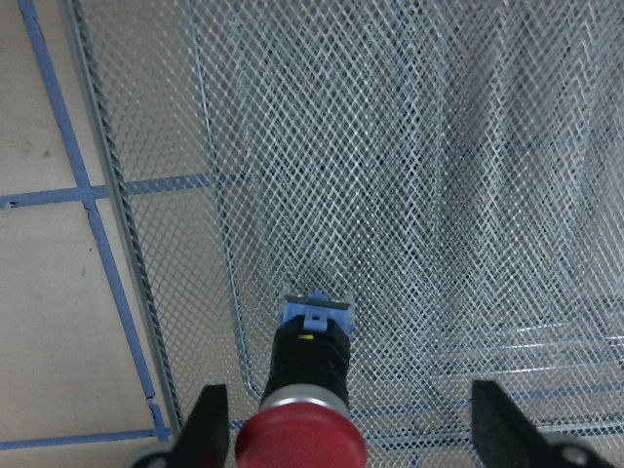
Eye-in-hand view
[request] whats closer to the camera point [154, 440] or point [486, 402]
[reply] Point [486, 402].
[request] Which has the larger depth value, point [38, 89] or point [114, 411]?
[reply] Point [114, 411].
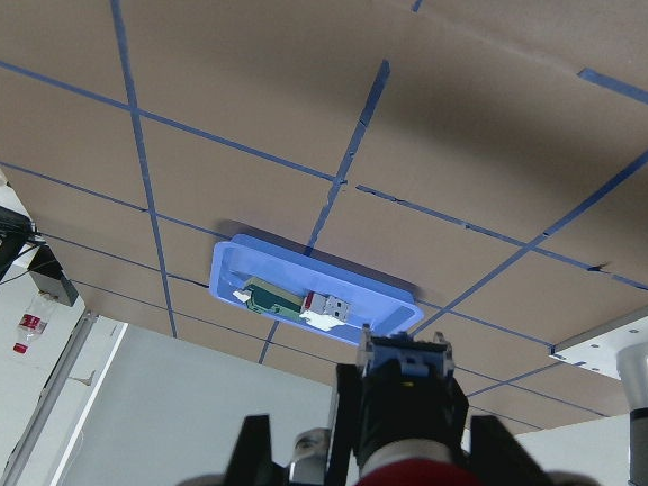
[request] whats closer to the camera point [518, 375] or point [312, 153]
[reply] Point [312, 153].
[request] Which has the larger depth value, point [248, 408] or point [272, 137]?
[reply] Point [248, 408].
